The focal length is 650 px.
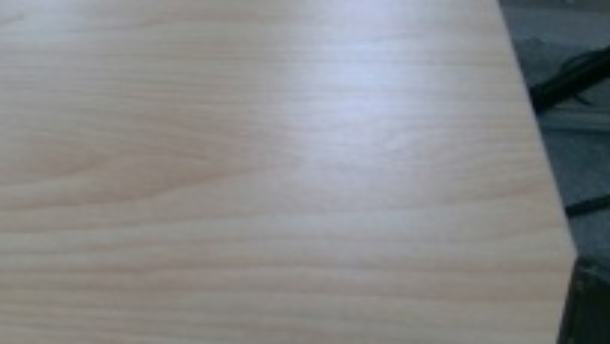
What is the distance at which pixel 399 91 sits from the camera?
264 mm

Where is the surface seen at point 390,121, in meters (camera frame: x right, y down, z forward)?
(0.029, -0.018, 0.249)

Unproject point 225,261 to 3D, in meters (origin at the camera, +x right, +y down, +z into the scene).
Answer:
(-0.024, 0.026, 0.190)

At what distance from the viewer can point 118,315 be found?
6.73 inches

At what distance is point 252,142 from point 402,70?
2.97 inches

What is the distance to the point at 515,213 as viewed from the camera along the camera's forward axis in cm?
21.7

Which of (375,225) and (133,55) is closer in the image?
(375,225)

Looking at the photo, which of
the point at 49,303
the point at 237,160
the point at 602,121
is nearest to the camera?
the point at 49,303

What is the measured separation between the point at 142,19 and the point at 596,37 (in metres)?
1.58

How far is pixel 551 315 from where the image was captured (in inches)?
7.36

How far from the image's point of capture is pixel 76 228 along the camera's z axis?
19.4 centimetres

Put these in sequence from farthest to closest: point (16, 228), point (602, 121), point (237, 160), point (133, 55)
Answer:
point (602, 121) → point (133, 55) → point (237, 160) → point (16, 228)

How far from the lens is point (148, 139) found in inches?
9.07

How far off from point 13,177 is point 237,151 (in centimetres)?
7.8

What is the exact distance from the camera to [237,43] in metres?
0.28

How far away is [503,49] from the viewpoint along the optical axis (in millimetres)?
291

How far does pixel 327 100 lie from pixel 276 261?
0.09 m

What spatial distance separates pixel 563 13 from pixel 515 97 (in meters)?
1.63

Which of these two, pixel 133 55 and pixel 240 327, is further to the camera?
pixel 133 55

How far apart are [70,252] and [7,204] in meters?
0.03

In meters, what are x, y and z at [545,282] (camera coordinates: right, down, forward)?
(0.066, 0.032, 0.196)

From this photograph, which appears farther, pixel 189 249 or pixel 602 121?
pixel 602 121

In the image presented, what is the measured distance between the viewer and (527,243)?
207 millimetres
